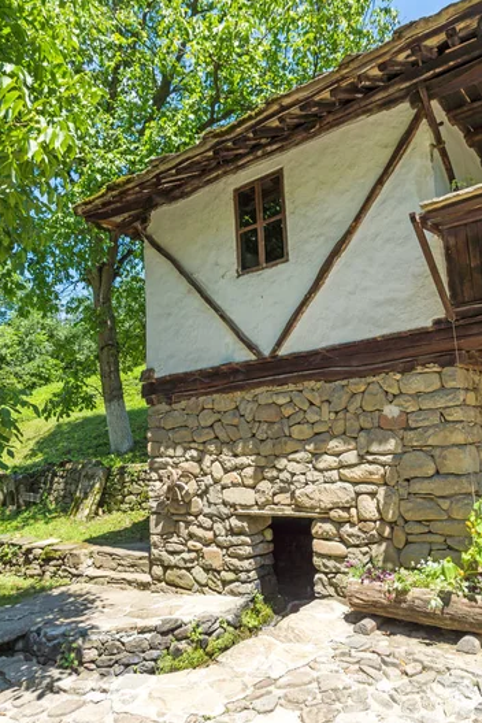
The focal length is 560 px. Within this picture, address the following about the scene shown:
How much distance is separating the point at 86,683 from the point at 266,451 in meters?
2.70

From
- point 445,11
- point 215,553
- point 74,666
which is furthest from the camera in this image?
point 215,553

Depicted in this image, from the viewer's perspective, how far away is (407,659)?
13.4 feet

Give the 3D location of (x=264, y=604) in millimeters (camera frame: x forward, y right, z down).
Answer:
(6038, 258, 2614)

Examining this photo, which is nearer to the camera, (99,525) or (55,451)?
(99,525)

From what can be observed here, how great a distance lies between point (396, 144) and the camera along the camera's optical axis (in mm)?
5203

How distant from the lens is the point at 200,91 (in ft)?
37.9

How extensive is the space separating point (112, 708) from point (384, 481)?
2858 millimetres

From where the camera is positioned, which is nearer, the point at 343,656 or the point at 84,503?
the point at 343,656

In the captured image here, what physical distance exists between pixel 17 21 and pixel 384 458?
4.93 m

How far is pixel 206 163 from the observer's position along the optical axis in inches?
258

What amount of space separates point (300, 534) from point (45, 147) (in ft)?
19.3

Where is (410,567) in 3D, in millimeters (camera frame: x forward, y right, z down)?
(4901, 1478, 1800)

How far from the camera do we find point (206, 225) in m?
6.93

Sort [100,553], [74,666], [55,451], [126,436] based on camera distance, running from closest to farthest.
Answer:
[74,666]
[100,553]
[126,436]
[55,451]

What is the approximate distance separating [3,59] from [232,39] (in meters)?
7.64

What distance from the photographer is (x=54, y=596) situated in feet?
23.8

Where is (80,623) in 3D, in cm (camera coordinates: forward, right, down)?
(571, -164, 267)

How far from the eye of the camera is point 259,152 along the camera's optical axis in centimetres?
627

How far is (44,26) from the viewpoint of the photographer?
5254 mm

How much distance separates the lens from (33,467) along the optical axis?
12.9 metres

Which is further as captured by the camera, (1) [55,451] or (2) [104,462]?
(1) [55,451]

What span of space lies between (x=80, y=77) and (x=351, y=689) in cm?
508
